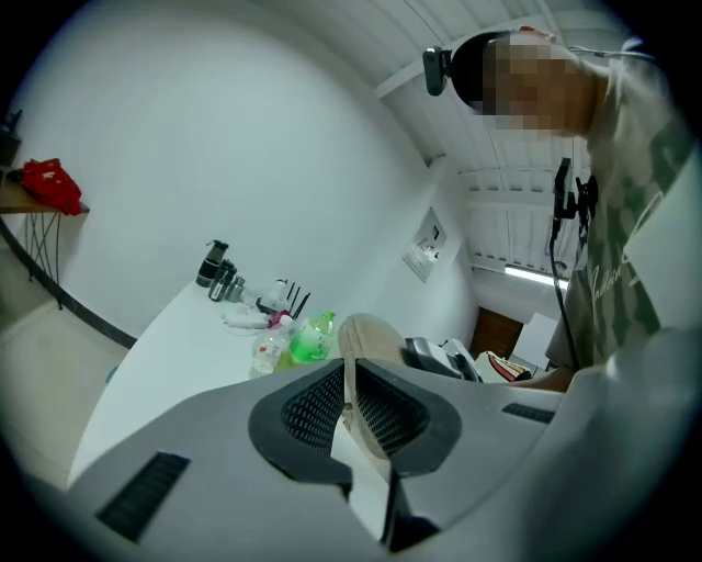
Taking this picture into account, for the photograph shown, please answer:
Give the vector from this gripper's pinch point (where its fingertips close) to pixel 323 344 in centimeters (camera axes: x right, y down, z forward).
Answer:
(-8.5, 12.3, 32.3)

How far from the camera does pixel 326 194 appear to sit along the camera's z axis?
3.498 feet

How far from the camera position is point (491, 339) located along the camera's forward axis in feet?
12.581

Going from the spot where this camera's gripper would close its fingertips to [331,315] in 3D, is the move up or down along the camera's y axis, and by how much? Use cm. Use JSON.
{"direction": "down", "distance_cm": 4.9}

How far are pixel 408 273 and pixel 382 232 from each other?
0.434 metres

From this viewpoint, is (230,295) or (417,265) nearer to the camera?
(230,295)

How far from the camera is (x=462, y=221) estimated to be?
1768mm

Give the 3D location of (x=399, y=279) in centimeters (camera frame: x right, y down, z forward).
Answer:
(41.4, -0.6, 137.8)

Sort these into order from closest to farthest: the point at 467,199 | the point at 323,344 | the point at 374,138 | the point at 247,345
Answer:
the point at 323,344 → the point at 247,345 → the point at 374,138 → the point at 467,199

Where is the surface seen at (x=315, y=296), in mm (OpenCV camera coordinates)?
(-268, 126, 1214)

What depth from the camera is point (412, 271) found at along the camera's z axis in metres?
1.444

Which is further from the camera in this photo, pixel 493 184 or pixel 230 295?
pixel 493 184

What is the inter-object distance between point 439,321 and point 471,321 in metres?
2.197

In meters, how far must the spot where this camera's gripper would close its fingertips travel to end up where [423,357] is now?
0.060

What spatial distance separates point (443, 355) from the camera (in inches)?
5.78

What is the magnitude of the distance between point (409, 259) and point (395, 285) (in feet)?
0.863

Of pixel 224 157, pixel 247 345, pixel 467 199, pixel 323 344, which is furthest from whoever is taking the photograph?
pixel 467 199

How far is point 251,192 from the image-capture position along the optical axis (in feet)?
2.715

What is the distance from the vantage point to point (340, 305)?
1.339 m

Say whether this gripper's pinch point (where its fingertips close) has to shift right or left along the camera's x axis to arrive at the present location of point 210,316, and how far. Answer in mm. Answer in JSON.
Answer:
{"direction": "left", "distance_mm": 577}

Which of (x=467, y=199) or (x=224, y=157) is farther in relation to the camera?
(x=467, y=199)

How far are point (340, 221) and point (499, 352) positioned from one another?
556.4 centimetres

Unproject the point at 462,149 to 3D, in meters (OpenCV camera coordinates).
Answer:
(1.153, -1.355, 1.261)

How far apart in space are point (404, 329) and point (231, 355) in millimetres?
1535

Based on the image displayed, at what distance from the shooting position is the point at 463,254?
2580 millimetres

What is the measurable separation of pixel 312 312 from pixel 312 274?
289 mm

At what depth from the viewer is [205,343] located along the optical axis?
0.412 m
